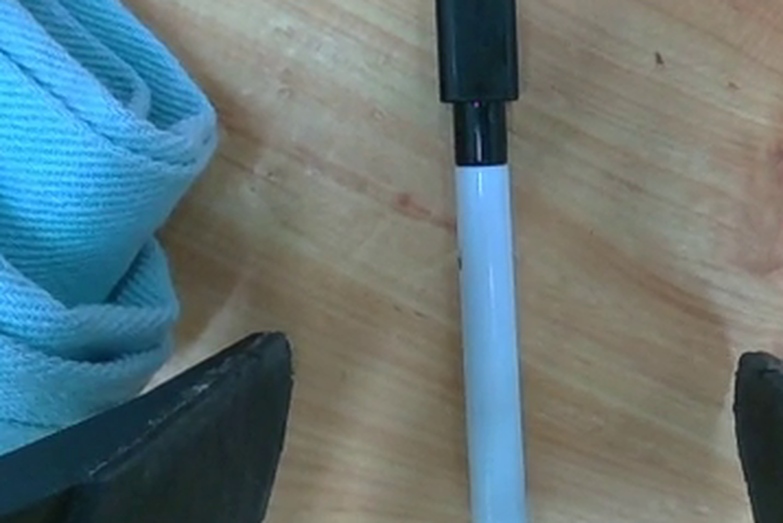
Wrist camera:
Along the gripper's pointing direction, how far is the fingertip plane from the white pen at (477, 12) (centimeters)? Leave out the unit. 4
